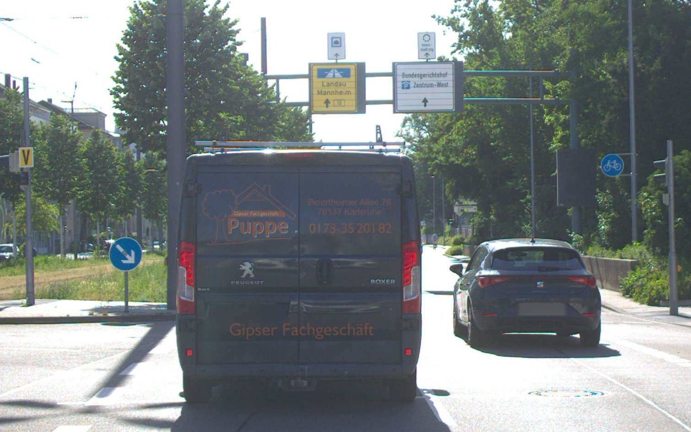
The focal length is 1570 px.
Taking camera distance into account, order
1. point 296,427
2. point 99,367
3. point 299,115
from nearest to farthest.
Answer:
point 296,427
point 99,367
point 299,115

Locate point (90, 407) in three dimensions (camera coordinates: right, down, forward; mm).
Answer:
(-2143, 1601, 13263)

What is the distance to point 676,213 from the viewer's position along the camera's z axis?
3687 cm

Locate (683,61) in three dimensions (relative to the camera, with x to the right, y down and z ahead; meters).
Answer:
(9.08, -4.13, 42.09)

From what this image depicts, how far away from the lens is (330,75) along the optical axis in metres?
52.2

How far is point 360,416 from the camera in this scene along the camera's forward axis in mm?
12637

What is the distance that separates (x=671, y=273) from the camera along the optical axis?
35.4m

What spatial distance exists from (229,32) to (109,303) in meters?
8.29

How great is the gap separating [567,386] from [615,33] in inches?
1370

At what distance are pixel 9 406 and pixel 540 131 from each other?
5800 centimetres

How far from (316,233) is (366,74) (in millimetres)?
40056

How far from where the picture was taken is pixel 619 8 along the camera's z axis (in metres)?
52.1

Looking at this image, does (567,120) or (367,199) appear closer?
(367,199)

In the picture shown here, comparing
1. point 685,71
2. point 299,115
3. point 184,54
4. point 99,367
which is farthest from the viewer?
point 299,115

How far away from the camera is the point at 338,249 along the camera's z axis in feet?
41.0

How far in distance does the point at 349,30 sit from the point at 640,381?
38101 millimetres

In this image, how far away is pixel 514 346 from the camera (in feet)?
68.1

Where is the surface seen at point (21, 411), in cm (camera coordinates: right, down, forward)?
(-267, 160, 1299)

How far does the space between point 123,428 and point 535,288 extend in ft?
29.6

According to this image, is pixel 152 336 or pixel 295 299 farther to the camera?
pixel 152 336

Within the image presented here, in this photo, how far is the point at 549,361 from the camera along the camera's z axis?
18167 millimetres

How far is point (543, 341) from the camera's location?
859 inches
